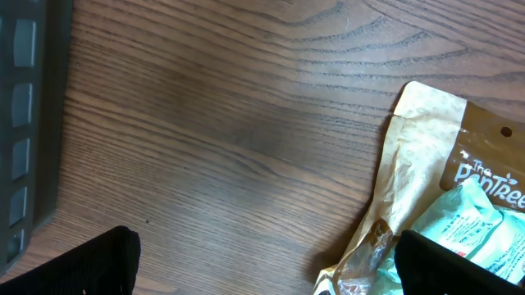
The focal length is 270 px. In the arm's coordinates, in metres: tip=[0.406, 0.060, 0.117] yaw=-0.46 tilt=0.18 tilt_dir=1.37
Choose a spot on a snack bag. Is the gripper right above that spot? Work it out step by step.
Snack bag: pixel (453, 143)
Where the gripper would land: (269, 147)
Offset right in the picture ≈ 0.131 m
Offset up in the picture ≈ 0.010 m
Picture right, in the arm's axes = (cos(yaw), sin(yaw)) = (cos(-0.46), sin(-0.46)) = (0.896, -0.444)
Picture up, in the arm's axes = (-sin(yaw), cos(yaw)) = (0.444, 0.896)
Move = offset right × picture right + offset up × picture up = 0.131 × (0.896, -0.444) + 0.010 × (0.444, 0.896) = (0.122, -0.049) m
Goal = tip + move = (0.406, 0.060) + (0.122, -0.049) = (0.528, 0.011) m
Length of the move = √(0.122² + (-0.049)²) = 0.131 m
Lined up (within 0.02 m)? 0.131 ≥ 0.02, so no
